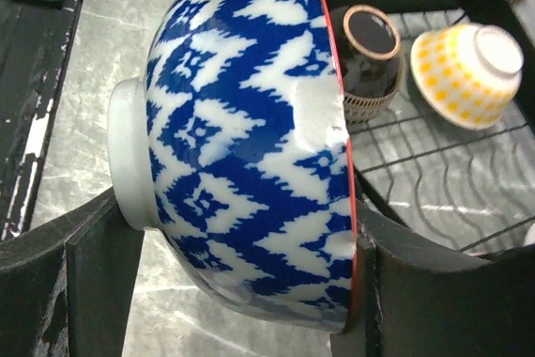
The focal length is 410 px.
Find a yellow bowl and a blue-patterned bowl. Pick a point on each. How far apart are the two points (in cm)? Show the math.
Yellow bowl: pixel (466, 56), depth ≈ 38.9 cm
Blue-patterned bowl: pixel (231, 155), depth ≈ 8.1 cm
Offset in the image plane ≈ 22.6 cm
Depth offset = 38.9 - 8.1 = 30.8 cm
Straight-line distance = sqrt(offset in the image plane^2 + depth offset^2) = sqrt(22.6^2 + 30.8^2) = 38.2 cm
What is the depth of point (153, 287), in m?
0.284
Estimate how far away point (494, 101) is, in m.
0.393
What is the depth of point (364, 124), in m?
0.406
